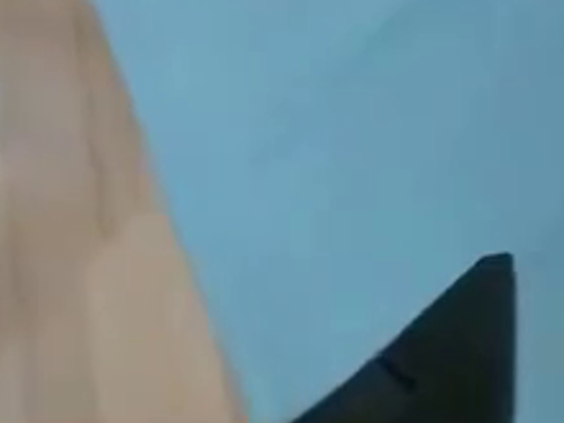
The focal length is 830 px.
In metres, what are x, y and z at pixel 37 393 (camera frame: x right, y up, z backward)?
(-0.092, -0.071, -0.368)

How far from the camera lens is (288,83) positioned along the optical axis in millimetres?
291

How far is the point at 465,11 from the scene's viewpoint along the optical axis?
9.41 inches

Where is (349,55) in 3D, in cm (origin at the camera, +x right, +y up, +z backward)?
(2.2, 5.1, -27.1)

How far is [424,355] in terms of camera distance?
0.07m

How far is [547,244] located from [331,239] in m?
0.08

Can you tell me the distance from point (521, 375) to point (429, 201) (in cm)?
5.8

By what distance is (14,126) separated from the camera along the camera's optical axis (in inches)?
16.66

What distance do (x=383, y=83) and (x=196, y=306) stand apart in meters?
0.10

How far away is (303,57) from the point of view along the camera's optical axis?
0.29m

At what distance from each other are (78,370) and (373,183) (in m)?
0.15

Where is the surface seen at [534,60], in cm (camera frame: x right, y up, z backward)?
(6.9, 4.2, -21.8)

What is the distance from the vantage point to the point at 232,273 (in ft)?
0.97

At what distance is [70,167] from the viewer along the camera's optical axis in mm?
380

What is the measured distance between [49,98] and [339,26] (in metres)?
0.17

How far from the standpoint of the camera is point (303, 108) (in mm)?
283

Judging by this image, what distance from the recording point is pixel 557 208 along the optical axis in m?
0.21

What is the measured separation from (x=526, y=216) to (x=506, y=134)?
2.4cm
